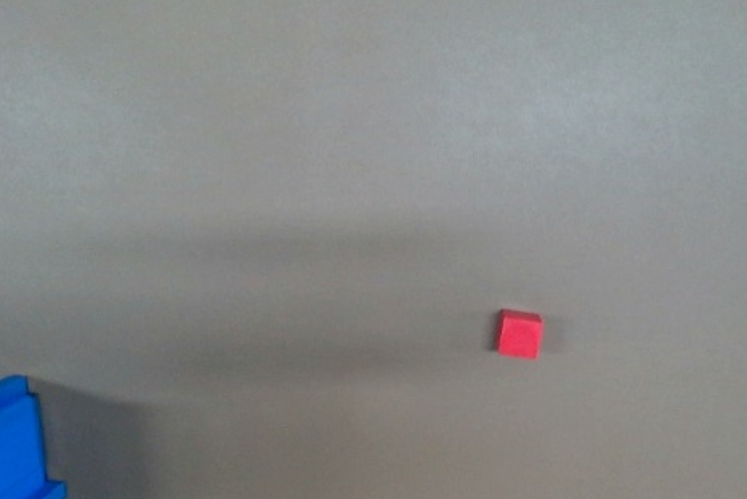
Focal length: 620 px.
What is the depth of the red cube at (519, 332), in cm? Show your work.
Real size ≈ 4.1 cm
Edge pixels: (516, 357), (522, 312)
Size in the image = √((522 − 516)² + (357 − 312)²) = 45 px
Depth = focal length × real size ÷ size in the image = 620 × 4.1 ÷ 45 = 56.5 cm
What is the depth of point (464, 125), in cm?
54.3
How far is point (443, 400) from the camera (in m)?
0.613
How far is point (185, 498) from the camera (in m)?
0.655
